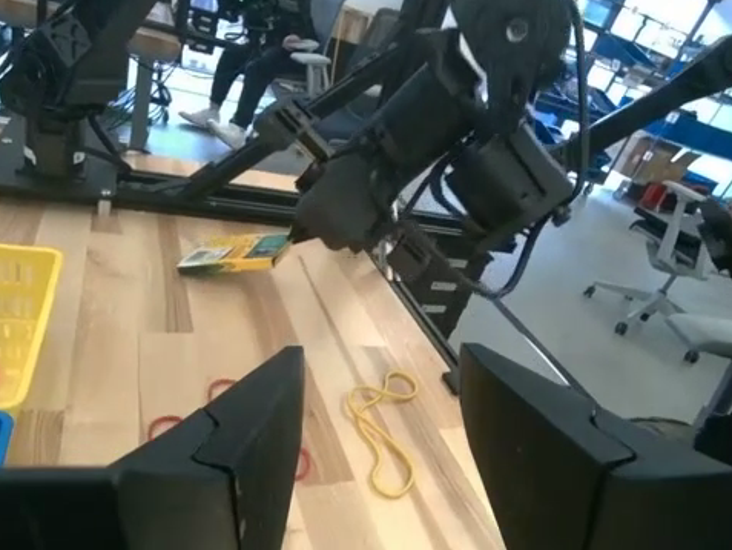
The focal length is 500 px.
How far away from the viewer does the table at (155, 344) sit, in feet? Tell me briefly.

Somewhere near 1.2 ft.

How far away from the viewer does pixel (657, 243) sit, in feet? Tell me briefly.

Somewhere near 8.6 ft.

How far away from the viewer does pixel (557, 323) sit, in feet? Tell me briefly.

Somewhere near 8.5 ft.

How far away from the viewer does pixel (338, 226) sit, in feet? Tell me briefly.

Somewhere near 1.1 ft.

How far away from the viewer does pixel (28, 86) sit, in feet? Tell me briefly.

Somewhere near 1.5 ft.

How far away from the viewer does pixel (682, 377) sit, in feet? Tell me briefly.

Somewhere near 8.2 ft.

For this image, determine the depth of pixel (610, 294). Measure in feet. Tell me briefly.

Around 10.3 ft.

distance from camera to pixel (458, 71), in feet? Tell me briefly.

The depth is 1.1 ft.

